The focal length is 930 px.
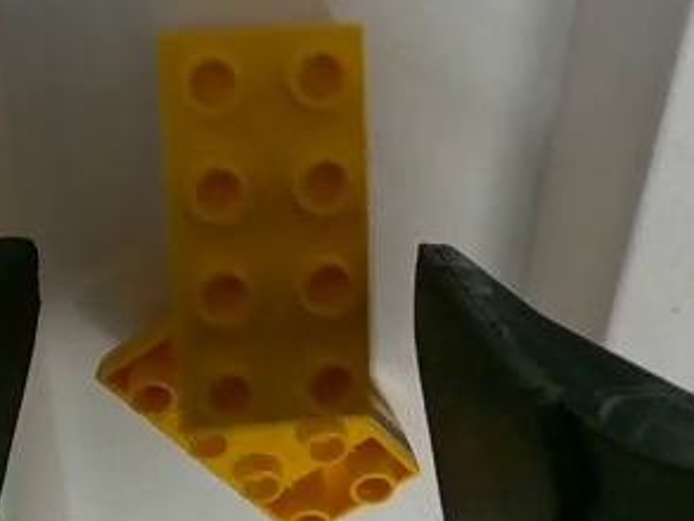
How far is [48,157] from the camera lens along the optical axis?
6.41 inches

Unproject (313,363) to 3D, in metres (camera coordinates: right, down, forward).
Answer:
(-0.005, 0.016, 0.149)

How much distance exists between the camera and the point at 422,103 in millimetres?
168

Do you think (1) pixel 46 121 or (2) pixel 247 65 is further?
(1) pixel 46 121

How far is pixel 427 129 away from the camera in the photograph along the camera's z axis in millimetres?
171

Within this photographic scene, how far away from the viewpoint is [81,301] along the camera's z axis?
18.3cm

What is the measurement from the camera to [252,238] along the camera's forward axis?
0.460ft

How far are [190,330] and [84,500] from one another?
92mm

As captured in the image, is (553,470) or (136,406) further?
(136,406)

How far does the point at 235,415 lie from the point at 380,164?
0.178ft

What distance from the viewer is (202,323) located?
0.474ft

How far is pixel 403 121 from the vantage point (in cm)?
17.0

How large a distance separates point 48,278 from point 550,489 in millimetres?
122

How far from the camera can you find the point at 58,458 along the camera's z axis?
0.206 m

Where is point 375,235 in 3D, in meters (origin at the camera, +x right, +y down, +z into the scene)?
(0.005, -0.005, 0.184)

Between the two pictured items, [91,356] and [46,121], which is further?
[91,356]

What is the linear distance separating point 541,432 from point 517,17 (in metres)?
0.095
